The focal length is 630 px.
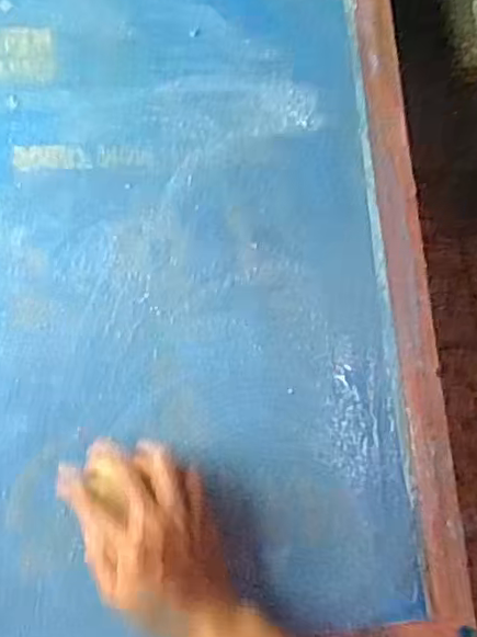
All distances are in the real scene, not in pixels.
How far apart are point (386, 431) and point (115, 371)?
0.768ft

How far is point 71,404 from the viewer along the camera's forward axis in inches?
19.13

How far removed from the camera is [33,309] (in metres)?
0.497

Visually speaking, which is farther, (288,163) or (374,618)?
(288,163)

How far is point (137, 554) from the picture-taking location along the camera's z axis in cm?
41.4

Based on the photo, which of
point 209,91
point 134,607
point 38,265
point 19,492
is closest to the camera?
point 134,607

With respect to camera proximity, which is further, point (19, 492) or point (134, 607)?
point (19, 492)

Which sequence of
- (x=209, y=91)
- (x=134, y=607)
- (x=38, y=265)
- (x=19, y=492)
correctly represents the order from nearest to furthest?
(x=134, y=607), (x=19, y=492), (x=38, y=265), (x=209, y=91)

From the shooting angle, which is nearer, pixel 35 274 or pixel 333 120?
pixel 35 274

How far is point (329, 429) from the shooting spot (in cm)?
54.2

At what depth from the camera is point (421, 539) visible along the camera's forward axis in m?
0.537

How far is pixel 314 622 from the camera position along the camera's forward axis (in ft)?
1.592

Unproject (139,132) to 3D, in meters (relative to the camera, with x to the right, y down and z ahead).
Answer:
(-0.087, -0.156, 0.553)

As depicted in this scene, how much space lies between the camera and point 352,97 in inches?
24.20

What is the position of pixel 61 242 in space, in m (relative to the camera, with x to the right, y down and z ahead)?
(-0.147, -0.061, 0.516)

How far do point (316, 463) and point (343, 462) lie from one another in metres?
0.023

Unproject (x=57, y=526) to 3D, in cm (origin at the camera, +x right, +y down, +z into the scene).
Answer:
(-14.1, 16.3, 46.2)

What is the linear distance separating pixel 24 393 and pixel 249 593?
237mm

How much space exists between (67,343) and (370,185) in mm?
302

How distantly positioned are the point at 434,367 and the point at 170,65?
13.63 inches

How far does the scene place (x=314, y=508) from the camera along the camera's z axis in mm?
521

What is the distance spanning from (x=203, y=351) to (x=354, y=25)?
0.333m

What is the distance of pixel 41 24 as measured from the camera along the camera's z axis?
0.553 metres
